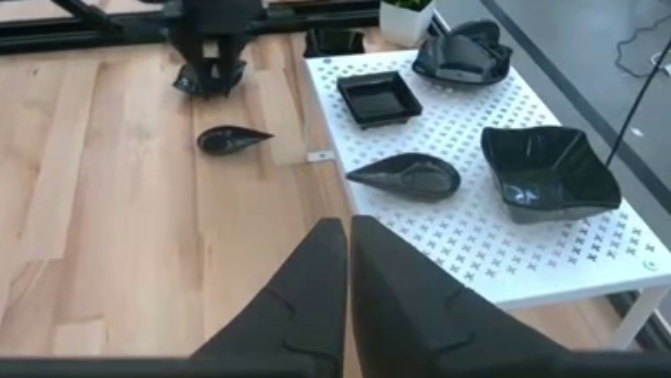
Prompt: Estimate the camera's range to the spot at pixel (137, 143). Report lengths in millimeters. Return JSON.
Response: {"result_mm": 685}

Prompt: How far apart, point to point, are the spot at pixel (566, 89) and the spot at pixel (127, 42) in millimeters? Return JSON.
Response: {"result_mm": 2019}

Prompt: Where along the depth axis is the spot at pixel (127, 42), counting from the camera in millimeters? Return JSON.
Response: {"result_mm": 835}

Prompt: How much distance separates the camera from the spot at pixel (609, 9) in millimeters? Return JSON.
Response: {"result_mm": 2890}

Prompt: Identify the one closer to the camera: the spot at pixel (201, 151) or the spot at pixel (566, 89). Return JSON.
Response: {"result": "spot at pixel (201, 151)"}

